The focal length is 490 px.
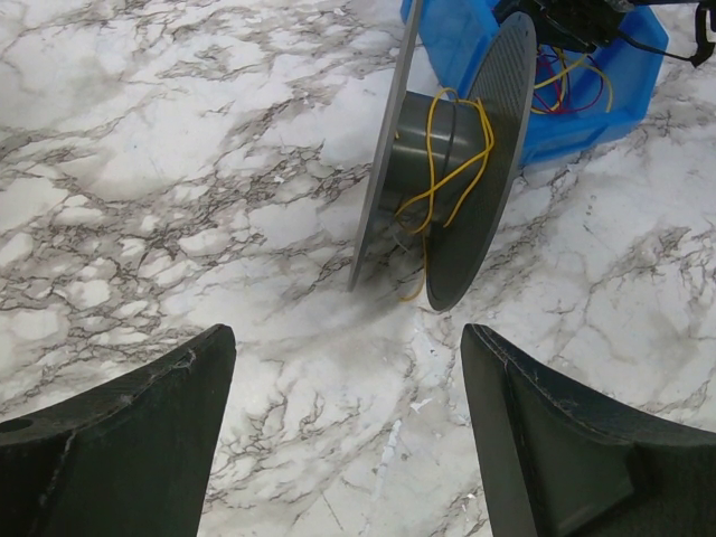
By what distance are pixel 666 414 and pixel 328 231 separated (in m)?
0.325

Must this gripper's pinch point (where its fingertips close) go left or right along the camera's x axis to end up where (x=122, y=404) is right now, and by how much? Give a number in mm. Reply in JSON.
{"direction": "left", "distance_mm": 39}

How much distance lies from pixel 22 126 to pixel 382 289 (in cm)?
33.3

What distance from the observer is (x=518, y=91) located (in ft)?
0.854

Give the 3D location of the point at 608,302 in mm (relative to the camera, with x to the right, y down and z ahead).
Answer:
(223, 30, 422)

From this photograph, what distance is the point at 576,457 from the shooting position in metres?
0.067

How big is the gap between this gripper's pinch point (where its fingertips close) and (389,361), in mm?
242

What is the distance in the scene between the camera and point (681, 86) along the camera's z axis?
0.520 meters

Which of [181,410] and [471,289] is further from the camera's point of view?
[471,289]

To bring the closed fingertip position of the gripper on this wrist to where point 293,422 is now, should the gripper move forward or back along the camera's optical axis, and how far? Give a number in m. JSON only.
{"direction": "forward", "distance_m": 0.211}

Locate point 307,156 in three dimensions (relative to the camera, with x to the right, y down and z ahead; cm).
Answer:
(-4.5, -10.1, 43.7)

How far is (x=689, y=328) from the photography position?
0.423 meters

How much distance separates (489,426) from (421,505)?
0.273 meters

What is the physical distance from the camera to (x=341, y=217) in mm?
420

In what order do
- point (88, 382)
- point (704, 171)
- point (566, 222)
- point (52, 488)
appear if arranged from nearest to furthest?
1. point (52, 488)
2. point (88, 382)
3. point (566, 222)
4. point (704, 171)

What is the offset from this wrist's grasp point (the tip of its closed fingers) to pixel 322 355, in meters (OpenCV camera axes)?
(-0.025, 0.047, 0.230)

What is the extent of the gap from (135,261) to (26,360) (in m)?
0.103

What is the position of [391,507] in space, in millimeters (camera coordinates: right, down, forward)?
(24, 174, 348)

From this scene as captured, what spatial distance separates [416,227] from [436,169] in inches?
1.81

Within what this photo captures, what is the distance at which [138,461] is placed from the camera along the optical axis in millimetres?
85

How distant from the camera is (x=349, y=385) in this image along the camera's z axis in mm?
374

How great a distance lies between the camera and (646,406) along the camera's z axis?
39.4 centimetres

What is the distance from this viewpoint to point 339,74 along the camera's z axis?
1.545 ft

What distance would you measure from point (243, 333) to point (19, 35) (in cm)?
34.6

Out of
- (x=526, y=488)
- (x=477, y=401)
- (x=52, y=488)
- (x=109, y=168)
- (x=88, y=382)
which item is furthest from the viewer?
(x=109, y=168)

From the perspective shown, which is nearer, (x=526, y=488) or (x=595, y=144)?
(x=526, y=488)

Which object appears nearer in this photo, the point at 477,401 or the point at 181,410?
the point at 181,410
